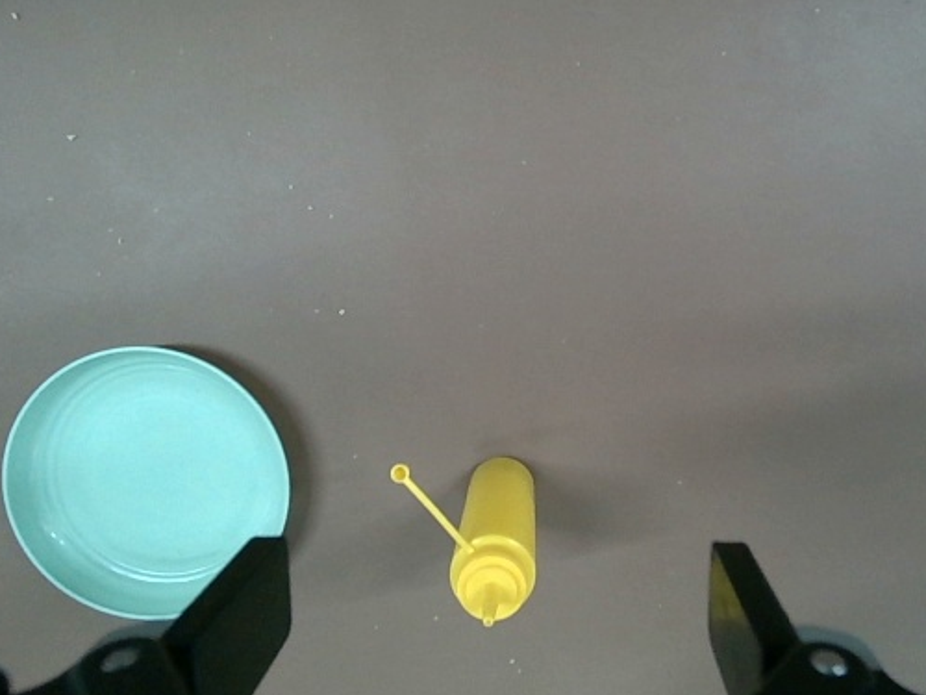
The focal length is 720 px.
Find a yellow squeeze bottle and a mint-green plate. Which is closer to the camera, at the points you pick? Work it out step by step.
Yellow squeeze bottle: pixel (495, 566), depth ≈ 38.7 cm
Mint-green plate: pixel (145, 464), depth ≈ 52.0 cm
Compare the depths: 38.7 < 52.0
Answer: yellow squeeze bottle
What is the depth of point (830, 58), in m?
0.51
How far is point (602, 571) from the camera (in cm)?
54.3
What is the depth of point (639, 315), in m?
0.52
